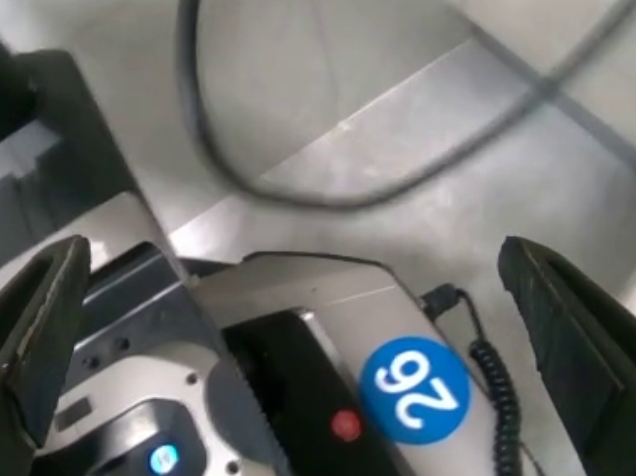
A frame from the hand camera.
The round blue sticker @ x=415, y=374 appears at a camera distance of 687 millimetres.
